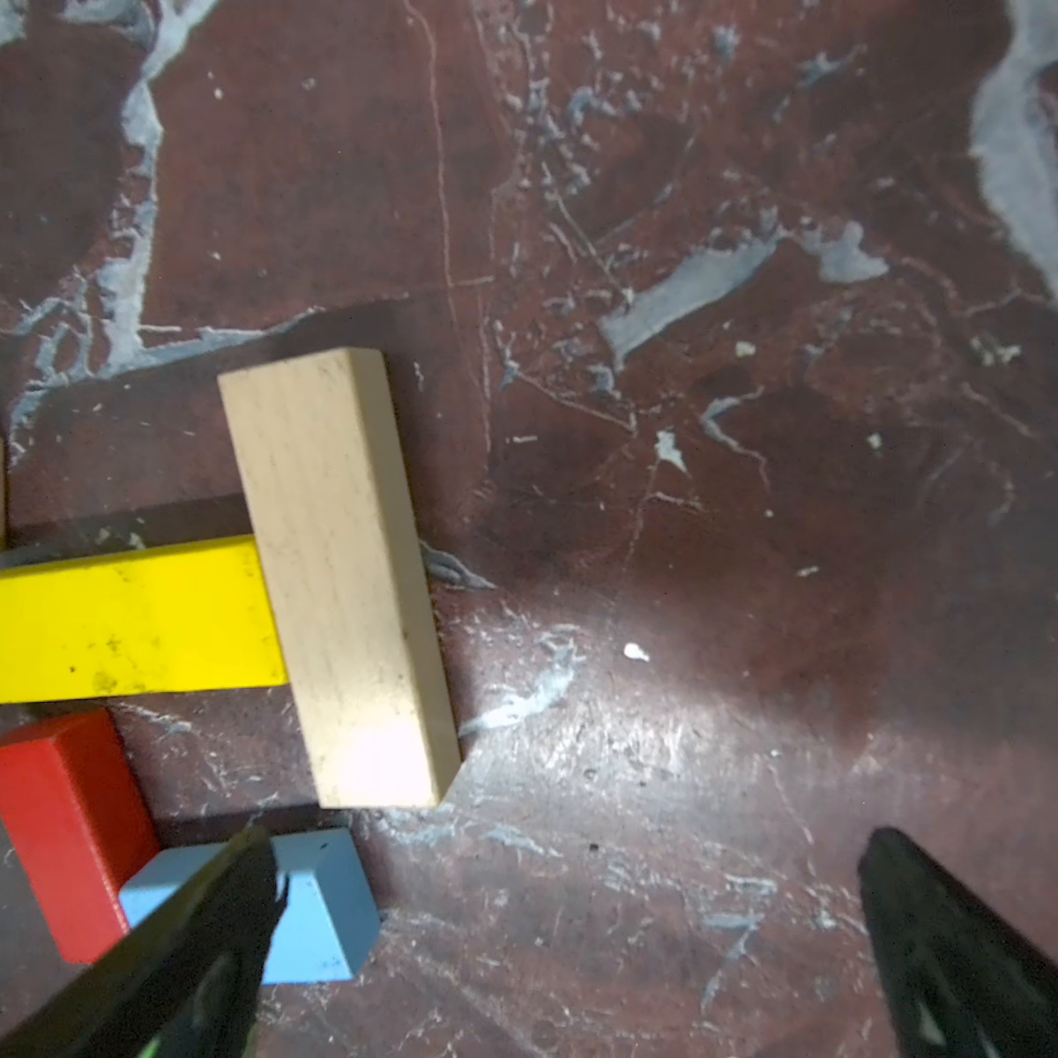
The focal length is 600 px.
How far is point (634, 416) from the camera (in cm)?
11.6
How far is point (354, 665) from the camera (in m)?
0.12
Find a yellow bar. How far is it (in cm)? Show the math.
Pixel: (159, 619)
Edge pixels: (104, 557), (123, 694)
Span in the image = sqrt((123 - 104)**2 + (694 - 557)**2) = 138 px
Physical span ~ 3.1 cm
Depth = focal length * physical span / span in the image = 600 * 3.1 / 138 = 13.5 cm
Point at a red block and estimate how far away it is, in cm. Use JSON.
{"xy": [59, 777], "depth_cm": 14.8}
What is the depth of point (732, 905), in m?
0.13
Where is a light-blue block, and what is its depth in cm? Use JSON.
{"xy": [329, 923], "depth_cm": 13.9}
